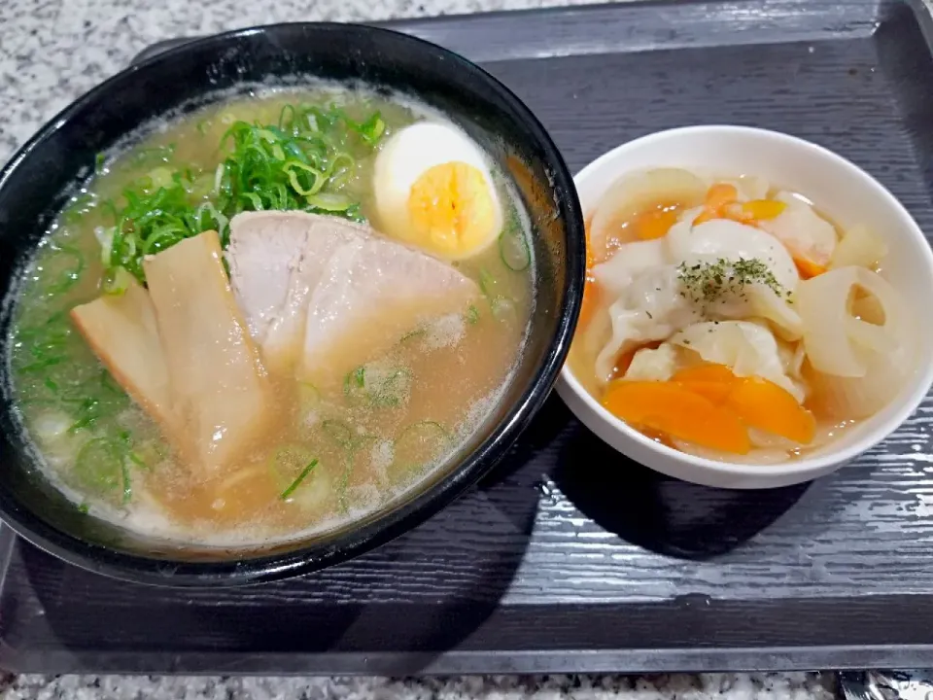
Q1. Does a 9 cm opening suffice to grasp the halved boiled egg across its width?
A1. Yes

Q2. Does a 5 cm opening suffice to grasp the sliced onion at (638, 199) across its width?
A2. Yes

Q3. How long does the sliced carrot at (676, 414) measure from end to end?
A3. About 4.9 cm

